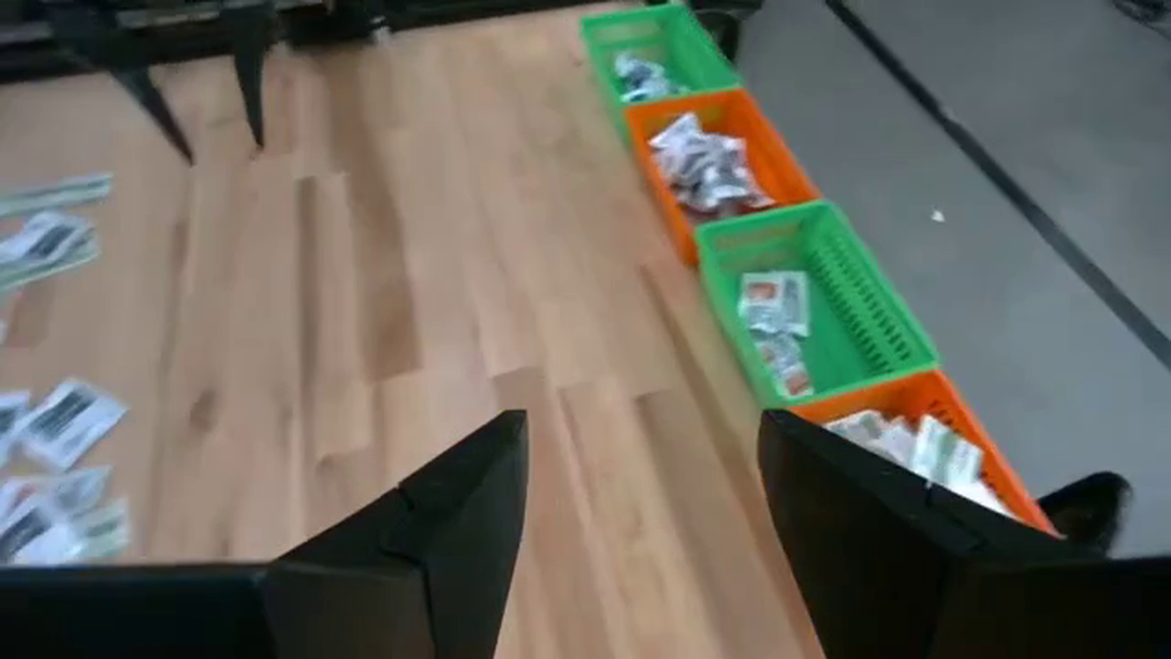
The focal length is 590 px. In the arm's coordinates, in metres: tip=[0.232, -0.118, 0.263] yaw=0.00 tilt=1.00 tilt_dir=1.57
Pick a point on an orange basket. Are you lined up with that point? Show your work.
Orange basket: pixel (921, 394)
Spot straight below the gripper: (613, 653)
Gap right in the picture ≈ 0.197 m
Gap up in the picture ≈ 0.142 m
Picture right, in the arm's axes = (cos(yaw), sin(yaw)) = (cos(0.00), sin(0.00)) = (1.000, 0.000)
Picture up, in the arm's axes = (-sin(yaw), cos(yaw)) = (0.000, 1.000)
Move = gap right × picture right + gap up × picture up = 0.197 × (1.000, 0.000) + 0.142 × (0.000, 1.000) = (0.197, 0.142) m
New position = tip + move = (0.232, -0.118) + (0.197, 0.142) = (0.429, 0.024) m
Length of the move = √(0.197² + 0.142²) = 0.243 m
Lined up (within 0.02 m)? 0.243 ≥ 0.02, so no
